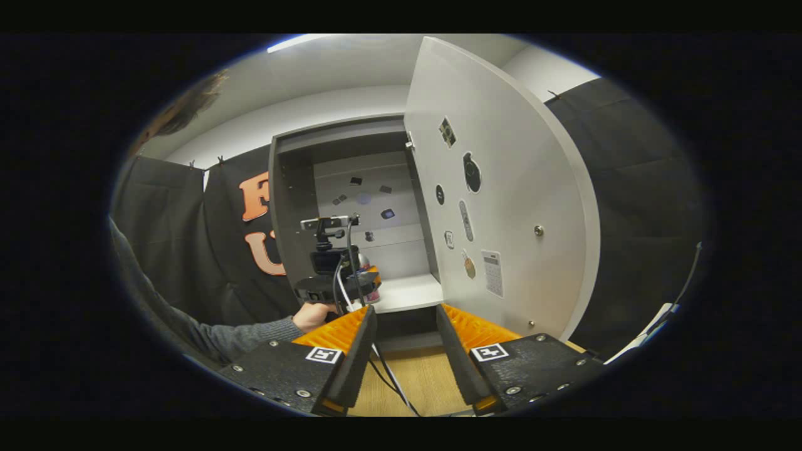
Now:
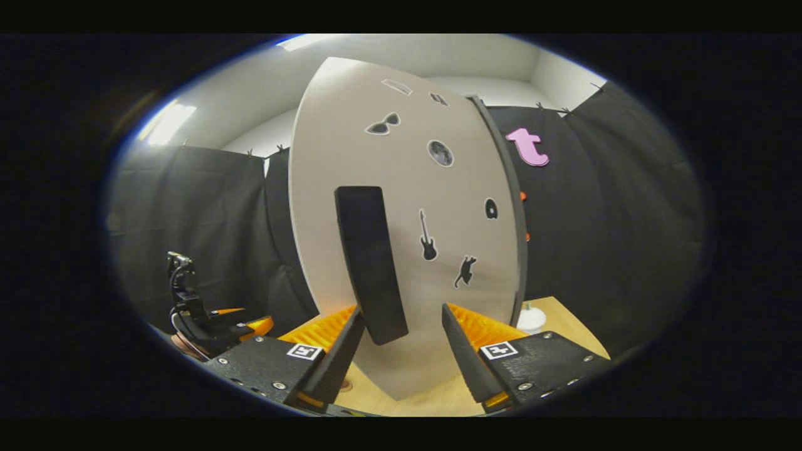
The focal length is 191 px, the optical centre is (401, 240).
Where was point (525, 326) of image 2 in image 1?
hidden
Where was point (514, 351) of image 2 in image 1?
on the gripper
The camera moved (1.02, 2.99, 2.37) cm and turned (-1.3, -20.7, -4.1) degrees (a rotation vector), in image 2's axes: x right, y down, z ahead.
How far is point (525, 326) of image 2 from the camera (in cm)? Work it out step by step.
Same point in image 1: hidden, so can't triangulate
Depth by eye ≈ 36.9 cm
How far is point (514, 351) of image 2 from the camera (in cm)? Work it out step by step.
Same point in image 1: it moves with the camera, so can't triangulate
Depth by eye ≈ 6.1 cm
